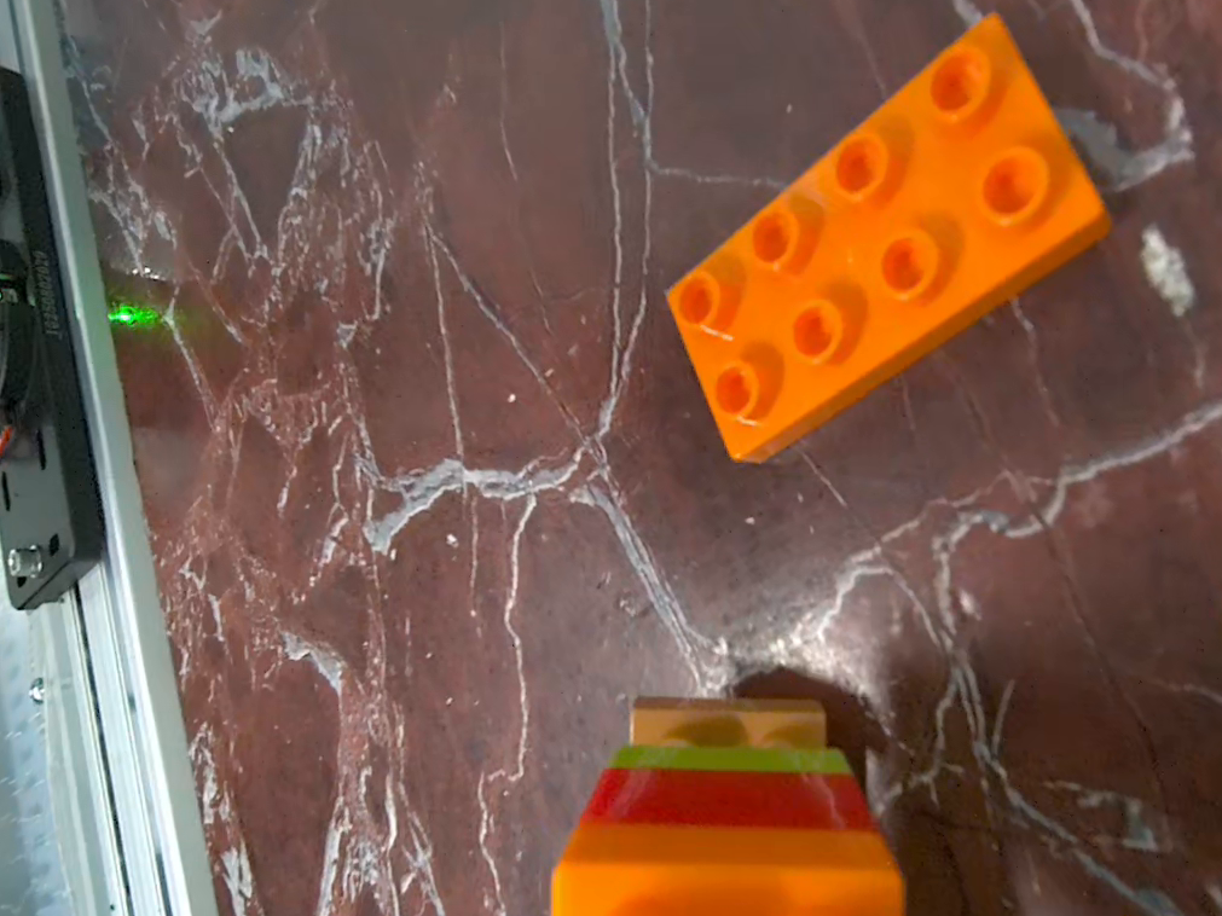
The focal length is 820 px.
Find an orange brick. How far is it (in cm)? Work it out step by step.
Location: (948, 202)
Edge pixels: (816, 164), (938, 345)
Span in pixels = √((938 - 816)² + (345 - 164)²) = 218 px
Real span ≈ 3.1 cm
Depth = focal length · real span / span in pixels = 820 · 3.1 / 218 = 11.7 cm
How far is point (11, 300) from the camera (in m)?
0.282
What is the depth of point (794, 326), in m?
0.122
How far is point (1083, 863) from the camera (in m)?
0.113
